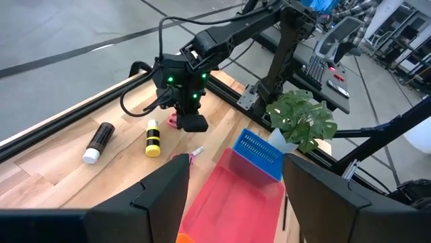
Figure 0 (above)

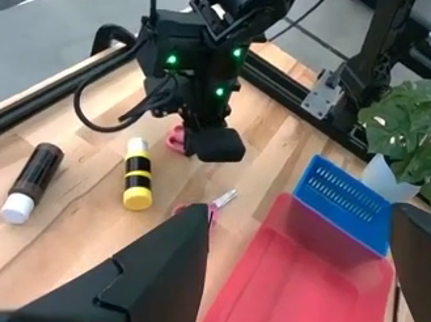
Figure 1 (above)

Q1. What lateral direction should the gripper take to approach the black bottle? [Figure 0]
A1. left

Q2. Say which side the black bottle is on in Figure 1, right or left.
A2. left

